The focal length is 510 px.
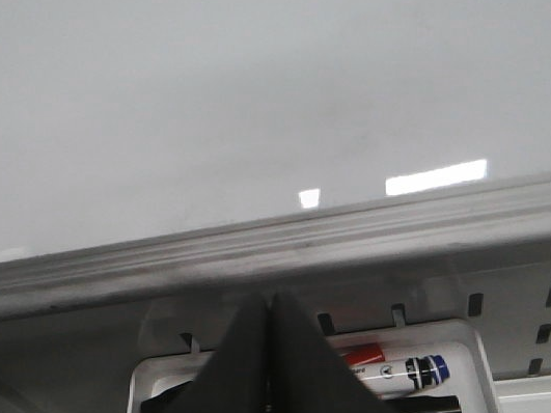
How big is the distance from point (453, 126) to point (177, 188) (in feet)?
0.295

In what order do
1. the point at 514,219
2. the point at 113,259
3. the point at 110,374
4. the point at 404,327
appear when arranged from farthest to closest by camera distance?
the point at 110,374 > the point at 404,327 > the point at 113,259 > the point at 514,219

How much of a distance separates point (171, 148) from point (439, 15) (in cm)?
9.3

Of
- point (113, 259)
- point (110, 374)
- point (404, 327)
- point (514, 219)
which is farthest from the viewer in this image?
point (110, 374)

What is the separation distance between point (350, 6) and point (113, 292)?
11.9 cm

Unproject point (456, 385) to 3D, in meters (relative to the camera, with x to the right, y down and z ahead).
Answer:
(0.095, 0.094, 0.272)

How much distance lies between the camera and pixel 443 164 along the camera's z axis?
0.509ft

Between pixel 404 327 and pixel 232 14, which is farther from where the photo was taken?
pixel 404 327

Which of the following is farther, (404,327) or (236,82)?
(404,327)

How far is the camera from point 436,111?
154mm

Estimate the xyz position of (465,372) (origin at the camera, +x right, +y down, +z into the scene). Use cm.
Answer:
(10.1, 8.8, 27.5)

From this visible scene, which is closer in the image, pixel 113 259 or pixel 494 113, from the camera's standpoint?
pixel 494 113

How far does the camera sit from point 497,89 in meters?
0.151

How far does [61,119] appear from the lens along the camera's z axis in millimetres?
174

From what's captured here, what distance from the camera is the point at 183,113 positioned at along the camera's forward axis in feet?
0.548

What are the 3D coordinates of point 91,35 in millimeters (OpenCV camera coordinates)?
(-62, -57, 169)

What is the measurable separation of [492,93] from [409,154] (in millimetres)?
29

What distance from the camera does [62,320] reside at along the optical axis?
0.182 metres

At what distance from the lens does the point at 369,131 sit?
0.518 ft

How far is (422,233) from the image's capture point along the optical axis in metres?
0.155

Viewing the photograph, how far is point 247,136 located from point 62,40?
0.071 metres

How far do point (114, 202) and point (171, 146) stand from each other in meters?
0.028

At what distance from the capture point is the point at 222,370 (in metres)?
0.081
